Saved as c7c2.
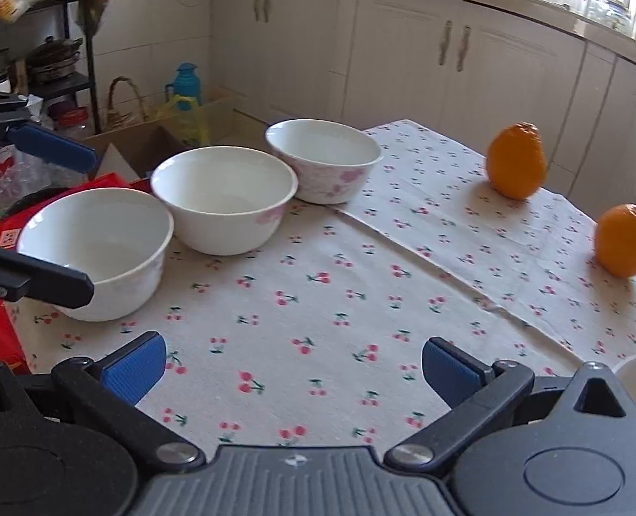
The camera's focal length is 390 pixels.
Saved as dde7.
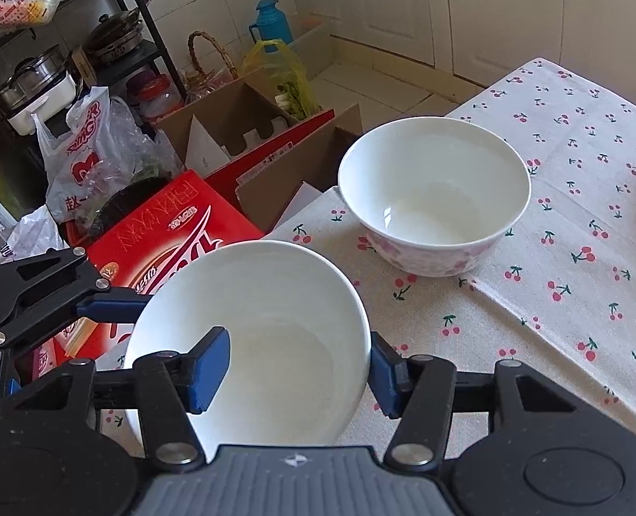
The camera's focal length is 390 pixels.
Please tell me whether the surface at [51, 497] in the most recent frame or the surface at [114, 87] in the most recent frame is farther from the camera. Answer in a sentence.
As for the surface at [51, 497] in the most recent frame and the surface at [114, 87] in the most recent frame, the farther away is the surface at [114, 87] in the most recent frame.
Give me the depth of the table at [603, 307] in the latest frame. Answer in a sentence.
As far as I can tell, the table at [603, 307] in the latest frame is 202 mm from the camera.
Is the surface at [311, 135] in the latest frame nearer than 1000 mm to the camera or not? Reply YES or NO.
YES.
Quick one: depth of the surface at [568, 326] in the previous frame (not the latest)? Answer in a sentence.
Relative to the camera, the surface at [568, 326] in the previous frame (not the latest) sits at a depth of 296 mm.
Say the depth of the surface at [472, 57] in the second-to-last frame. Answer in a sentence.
The estimated depth of the surface at [472, 57] in the second-to-last frame from the camera is 984 mm.
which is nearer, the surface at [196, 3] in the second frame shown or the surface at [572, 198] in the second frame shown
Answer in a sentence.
Out of the surface at [196, 3] in the second frame shown and the surface at [572, 198] in the second frame shown, closest to the camera is the surface at [572, 198] in the second frame shown.
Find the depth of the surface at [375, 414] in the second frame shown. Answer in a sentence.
The camera sees the surface at [375, 414] in the second frame shown at a depth of 200 mm.
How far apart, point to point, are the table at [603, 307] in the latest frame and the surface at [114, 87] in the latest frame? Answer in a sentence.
From the table at [603, 307] in the latest frame to the surface at [114, 87] in the latest frame it is 1515 mm.
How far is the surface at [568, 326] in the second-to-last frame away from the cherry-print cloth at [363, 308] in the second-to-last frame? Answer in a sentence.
The segment joining the surface at [568, 326] in the second-to-last frame and the cherry-print cloth at [363, 308] in the second-to-last frame has a length of 188 mm.
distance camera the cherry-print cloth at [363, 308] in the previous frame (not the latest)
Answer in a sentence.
The z-distance from the camera to the cherry-print cloth at [363, 308] in the previous frame (not the latest) is 290 mm.
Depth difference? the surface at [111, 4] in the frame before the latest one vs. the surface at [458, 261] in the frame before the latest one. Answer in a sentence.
The front-to-back separation from the surface at [458, 261] in the frame before the latest one back to the surface at [111, 4] in the frame before the latest one is 918 mm.
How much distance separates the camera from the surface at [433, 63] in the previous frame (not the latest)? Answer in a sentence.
Looking through the camera, the surface at [433, 63] in the previous frame (not the latest) is about 1075 mm away.
